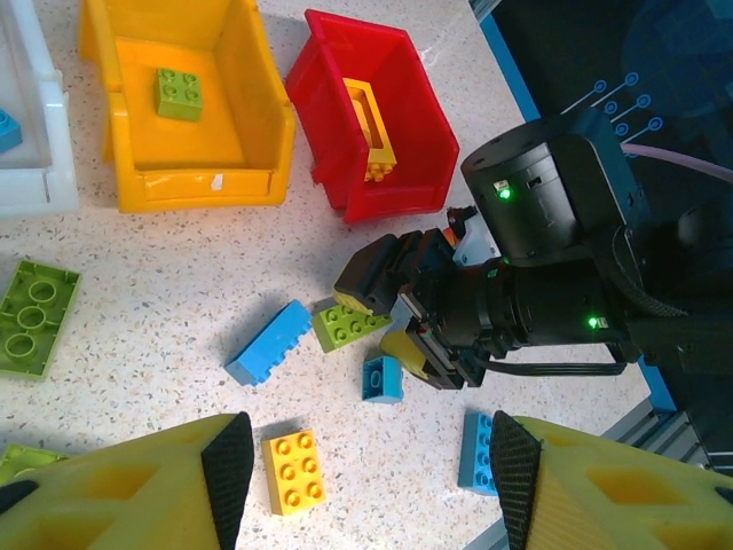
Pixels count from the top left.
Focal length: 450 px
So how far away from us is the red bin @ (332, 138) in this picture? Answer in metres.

0.388

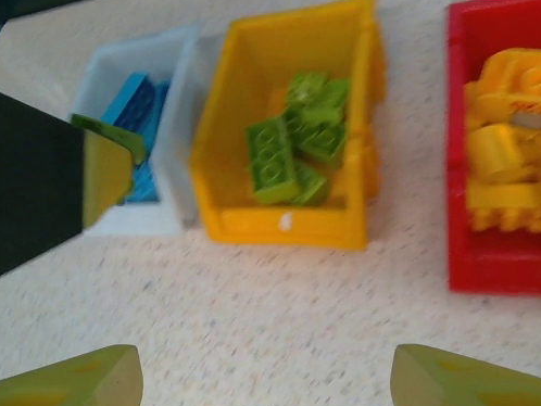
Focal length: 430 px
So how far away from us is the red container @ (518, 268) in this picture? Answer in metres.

0.229

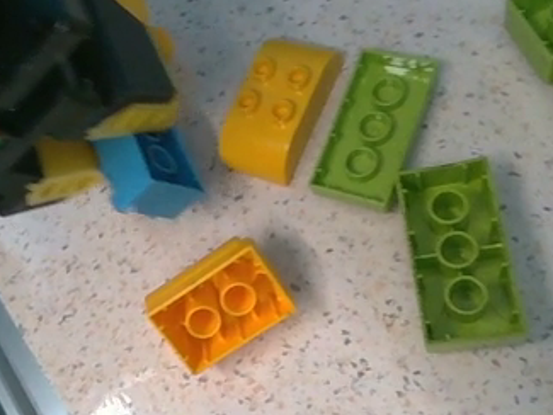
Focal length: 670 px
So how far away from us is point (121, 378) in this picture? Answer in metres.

0.275

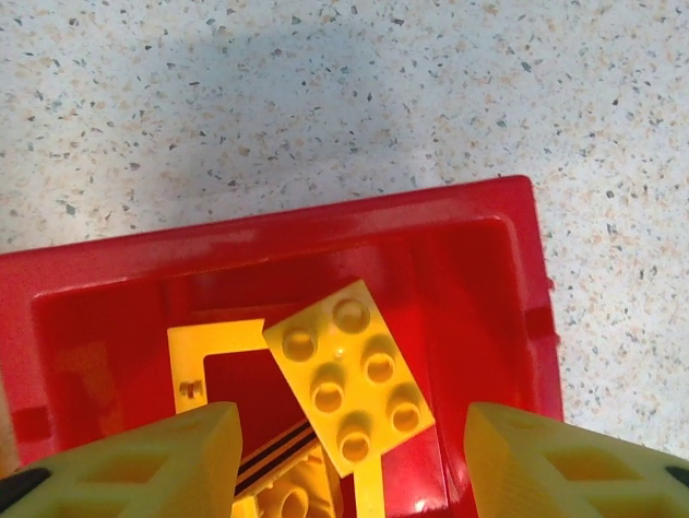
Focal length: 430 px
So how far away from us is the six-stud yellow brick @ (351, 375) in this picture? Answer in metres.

0.119

